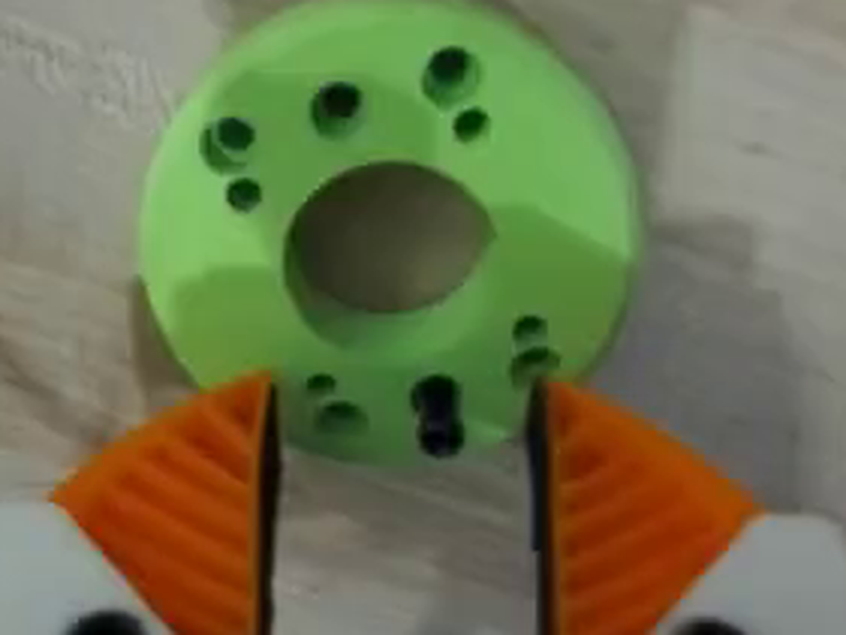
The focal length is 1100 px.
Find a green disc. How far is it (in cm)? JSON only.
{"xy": [389, 73], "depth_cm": 17.7}
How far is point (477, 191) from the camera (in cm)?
18.6
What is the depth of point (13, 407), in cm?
23.0
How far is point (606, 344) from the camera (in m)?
0.208
